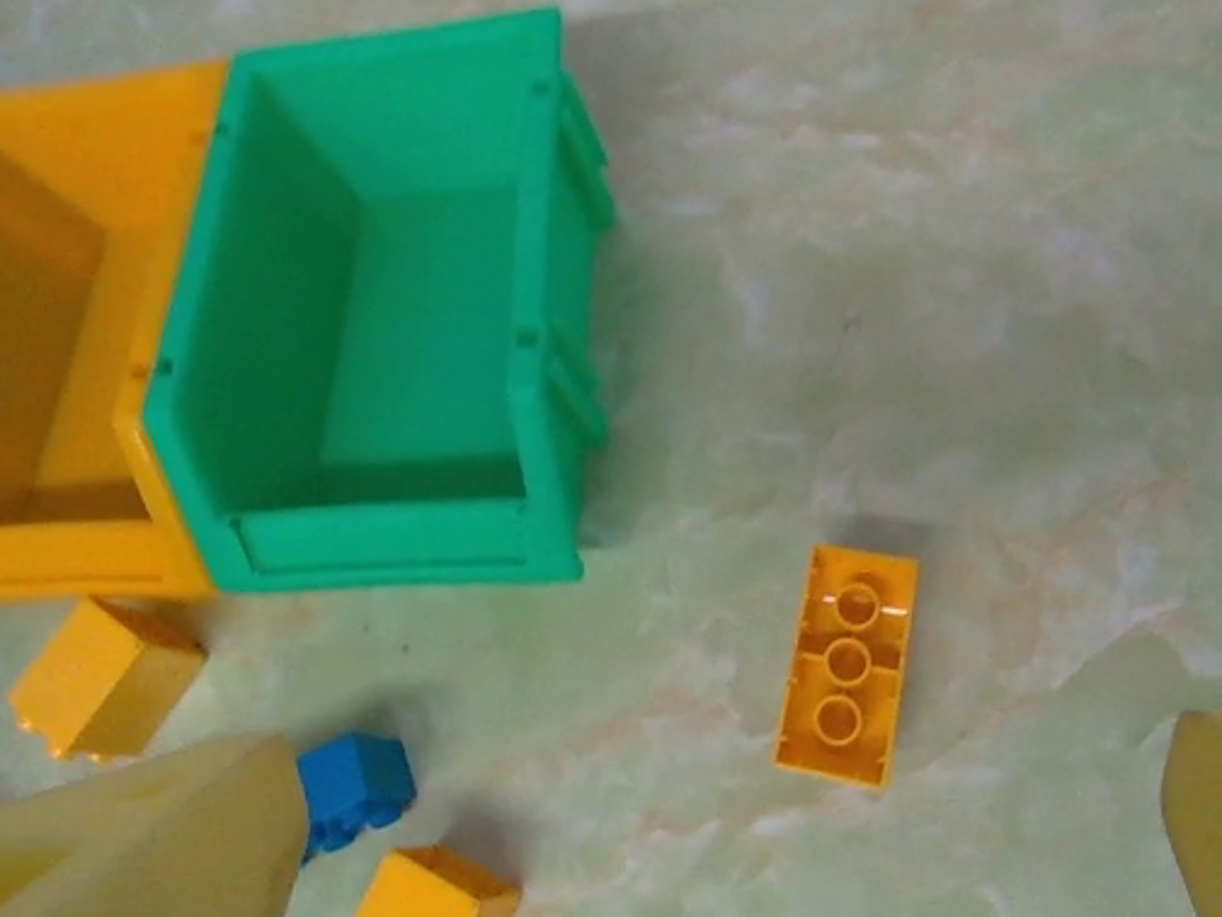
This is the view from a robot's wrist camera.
[request] Which side border of the image, left or right, has more space between it and the lone orange brick @ 849,661?
[reply] left
[request] If the arm on the image's left takes whichever of the two is further left, which does it take, the blue brick @ 355,784 or the lone orange brick @ 849,661?
[reply] the blue brick
